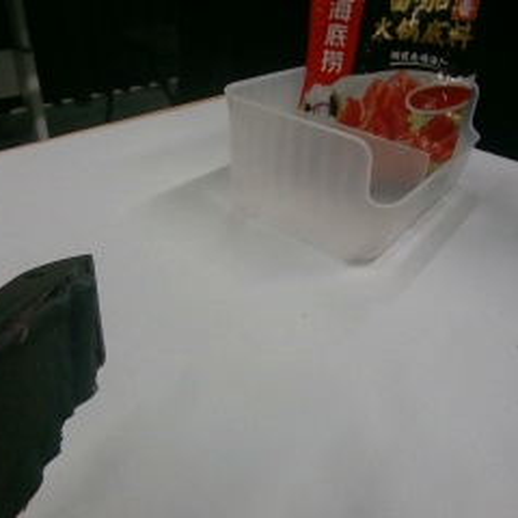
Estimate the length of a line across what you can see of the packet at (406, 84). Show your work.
Actual span ≈ 13.6 cm
Edges: (306, 79), (472, 88)
Span in pixels = √((472 − 306)² + (88 − 79)²) = 166 px
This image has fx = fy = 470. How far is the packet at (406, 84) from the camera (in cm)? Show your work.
Depth = focal length × actual span ÷ span in pixels = 470 × 13.6 ÷ 166 = 38.5 cm
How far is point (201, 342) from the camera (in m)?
0.257
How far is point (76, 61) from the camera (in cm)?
230.3
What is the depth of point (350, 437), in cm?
21.8
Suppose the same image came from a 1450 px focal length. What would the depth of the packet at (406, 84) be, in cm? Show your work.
Depth = focal length × actual span ÷ span in pixels = 1450 × 13.6 ÷ 166 = 118.8 cm
